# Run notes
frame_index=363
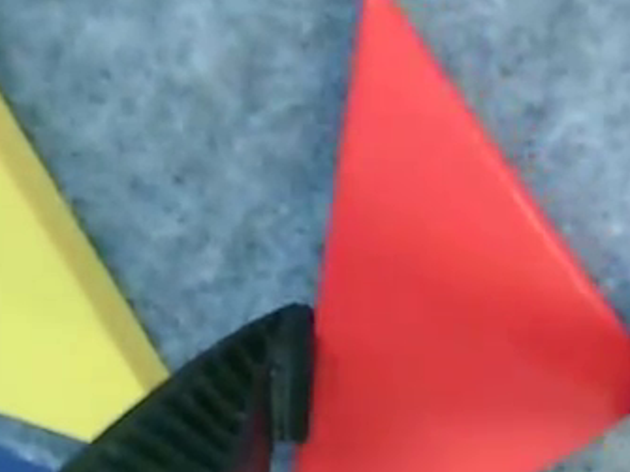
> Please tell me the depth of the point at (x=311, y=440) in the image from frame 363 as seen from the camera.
0.119m
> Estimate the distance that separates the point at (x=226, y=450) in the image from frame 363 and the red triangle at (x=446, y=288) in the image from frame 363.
0.033m
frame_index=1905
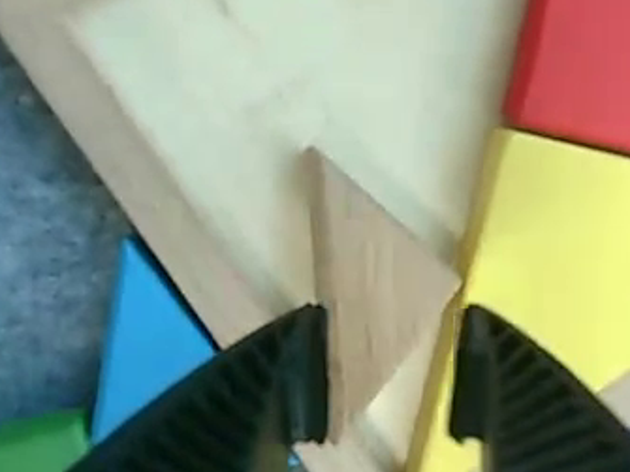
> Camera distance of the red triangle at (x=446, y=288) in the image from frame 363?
0.108m
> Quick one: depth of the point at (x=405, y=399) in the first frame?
0.115m
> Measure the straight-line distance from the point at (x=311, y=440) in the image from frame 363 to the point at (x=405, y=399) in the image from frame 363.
0.015m
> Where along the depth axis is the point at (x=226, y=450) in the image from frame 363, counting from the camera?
0.096m
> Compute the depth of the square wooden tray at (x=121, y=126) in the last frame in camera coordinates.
0.135m
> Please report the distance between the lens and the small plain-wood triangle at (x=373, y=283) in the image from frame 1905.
0.139m
